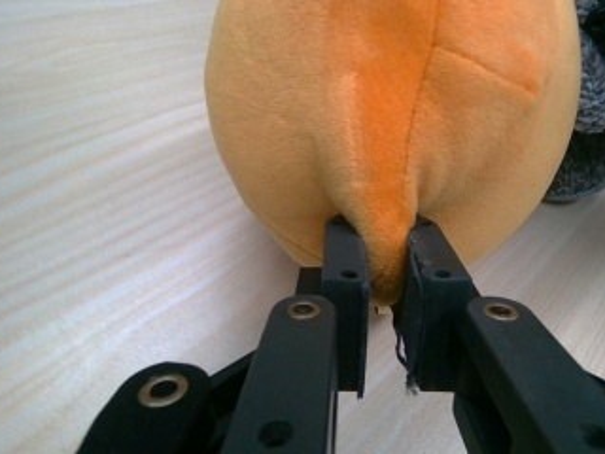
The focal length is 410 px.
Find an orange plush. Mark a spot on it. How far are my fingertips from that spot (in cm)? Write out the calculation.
Where the fingertips would meet: pixel (377, 254), depth ≈ 11.4 cm
Orange plush: pixel (394, 104), depth ≈ 8.0 cm
Forward = object depth − fingertip depth = 8.0 − 11.4 = -3.4 cm
Right of the fingertips ≈ 0.1 cm
Down from the fingertips ≈ -3.1 cm
Distance = √(forward² + right² + down²) = √((-3.4)² + 0.1² + (-3.1)²) = 4.6 cm
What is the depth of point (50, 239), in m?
0.149
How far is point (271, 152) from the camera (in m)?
0.089
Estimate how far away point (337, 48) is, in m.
0.077
